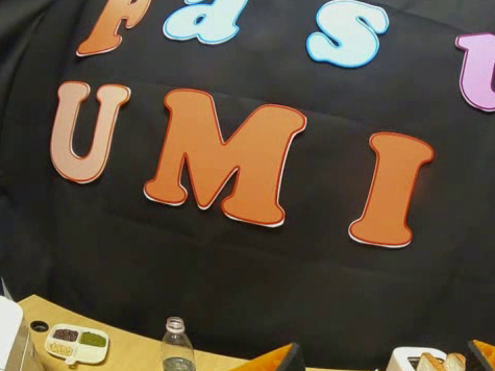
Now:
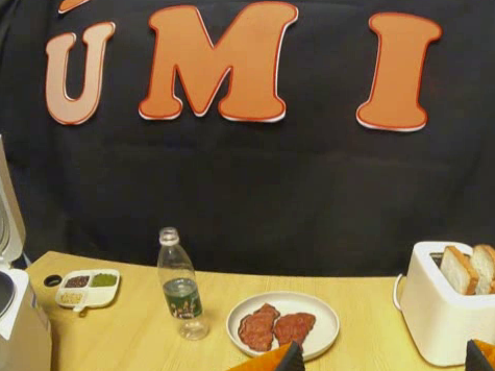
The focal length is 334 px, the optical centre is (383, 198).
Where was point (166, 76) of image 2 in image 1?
[174, 162]
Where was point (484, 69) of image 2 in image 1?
[468, 188]
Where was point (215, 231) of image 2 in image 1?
[206, 319]
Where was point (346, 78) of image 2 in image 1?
[343, 192]
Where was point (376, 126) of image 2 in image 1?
[366, 242]
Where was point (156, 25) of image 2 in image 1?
[171, 105]
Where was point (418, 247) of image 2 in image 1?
[397, 351]
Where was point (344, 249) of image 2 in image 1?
[325, 345]
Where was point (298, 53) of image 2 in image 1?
[301, 164]
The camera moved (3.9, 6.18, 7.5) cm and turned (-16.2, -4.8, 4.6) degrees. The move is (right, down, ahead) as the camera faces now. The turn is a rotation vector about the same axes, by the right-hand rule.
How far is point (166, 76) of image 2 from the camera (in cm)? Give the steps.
Match in image 1: (174, 162)
Lens distortion: too large to triangulate
Depth by eye ≈ 57.9 cm
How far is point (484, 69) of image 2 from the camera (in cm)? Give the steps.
Match in image 1: (468, 188)
Lens distortion: too large to triangulate
Depth by eye ≈ 71.0 cm
